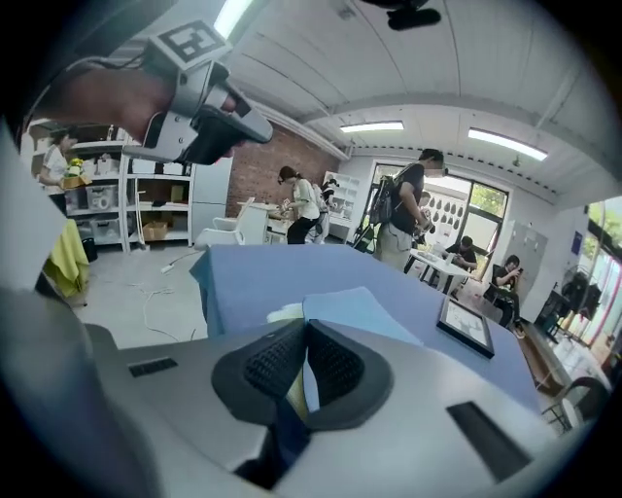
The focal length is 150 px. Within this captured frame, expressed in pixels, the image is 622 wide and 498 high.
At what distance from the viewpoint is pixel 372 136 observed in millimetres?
3273

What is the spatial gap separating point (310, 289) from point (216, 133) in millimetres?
329

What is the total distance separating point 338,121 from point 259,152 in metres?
2.068

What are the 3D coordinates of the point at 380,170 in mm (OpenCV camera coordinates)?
(2316, -2499, 4245)

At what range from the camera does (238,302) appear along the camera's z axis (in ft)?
0.782

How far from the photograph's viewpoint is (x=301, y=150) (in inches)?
145.48

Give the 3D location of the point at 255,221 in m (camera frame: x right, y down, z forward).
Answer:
(-0.951, -0.440, 2.434)

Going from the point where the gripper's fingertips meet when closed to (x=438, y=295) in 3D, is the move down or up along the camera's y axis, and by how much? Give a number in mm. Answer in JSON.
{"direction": "down", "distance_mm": 122}

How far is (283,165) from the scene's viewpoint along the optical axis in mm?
3518

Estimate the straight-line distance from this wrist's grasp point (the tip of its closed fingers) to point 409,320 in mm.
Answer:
312

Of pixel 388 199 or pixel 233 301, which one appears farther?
pixel 388 199

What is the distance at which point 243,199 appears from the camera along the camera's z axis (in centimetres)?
314.9

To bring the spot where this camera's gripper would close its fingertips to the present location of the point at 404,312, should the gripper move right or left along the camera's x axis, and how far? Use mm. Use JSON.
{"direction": "right", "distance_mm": 238}

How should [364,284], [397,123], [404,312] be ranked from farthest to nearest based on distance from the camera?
[397,123], [364,284], [404,312]

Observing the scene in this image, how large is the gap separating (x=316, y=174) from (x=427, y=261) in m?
4.134

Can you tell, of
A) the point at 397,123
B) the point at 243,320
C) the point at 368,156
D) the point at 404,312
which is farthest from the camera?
the point at 368,156

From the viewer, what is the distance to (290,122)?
2712 mm

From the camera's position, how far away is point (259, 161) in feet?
10.032

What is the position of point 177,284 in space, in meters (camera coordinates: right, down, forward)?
(-1.520, 0.434, 1.317)

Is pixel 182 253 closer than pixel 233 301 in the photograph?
No

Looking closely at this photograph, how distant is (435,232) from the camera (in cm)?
331.6

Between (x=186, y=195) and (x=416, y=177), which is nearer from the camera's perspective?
(x=416, y=177)

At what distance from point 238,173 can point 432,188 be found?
197.04 inches

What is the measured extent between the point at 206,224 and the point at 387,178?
2.685 meters

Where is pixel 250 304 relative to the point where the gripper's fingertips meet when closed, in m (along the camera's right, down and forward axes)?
(-0.099, 0.050, 0.133)

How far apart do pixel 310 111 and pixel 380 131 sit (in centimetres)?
178.8

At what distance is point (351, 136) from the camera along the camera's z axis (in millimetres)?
3634
